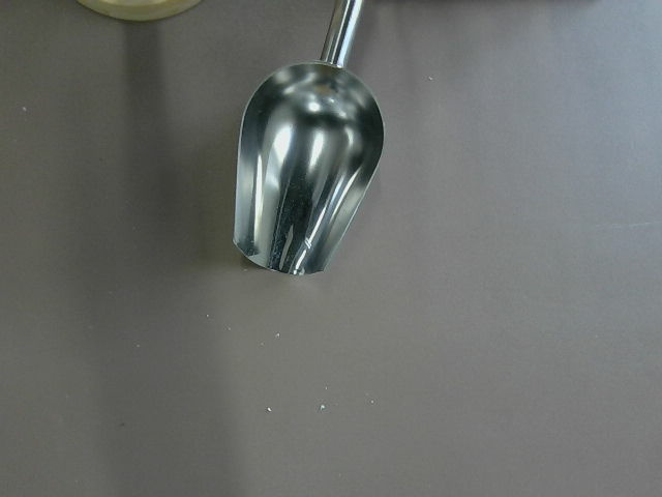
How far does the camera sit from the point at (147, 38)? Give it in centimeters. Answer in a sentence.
The point at (147, 38) appears at a camera distance of 35.2 cm.

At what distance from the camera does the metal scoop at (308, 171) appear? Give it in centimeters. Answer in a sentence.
From the look of it, the metal scoop at (308, 171) is 33.4 cm from the camera.

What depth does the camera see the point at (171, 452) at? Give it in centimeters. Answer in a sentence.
The estimated depth of the point at (171, 452) from the camera is 34.8 cm.

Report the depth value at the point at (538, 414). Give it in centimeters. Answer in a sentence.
Along the camera's viewing axis, the point at (538, 414) is 36.9 cm out.

